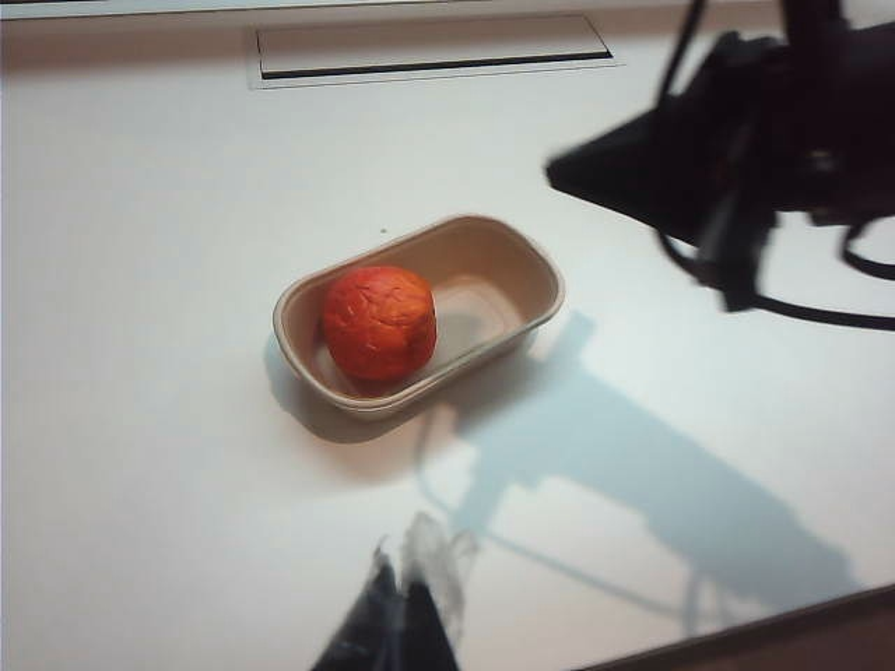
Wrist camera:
Q1. Does the orange at (381, 306) measure less than 0.03 m from side to side? (yes/no)
A1. No.

Q2. How far off is the orange at (381, 306) from whoever took this picture? Answer in m. Answer in a sentence.
A2. It's 0.377 m away.

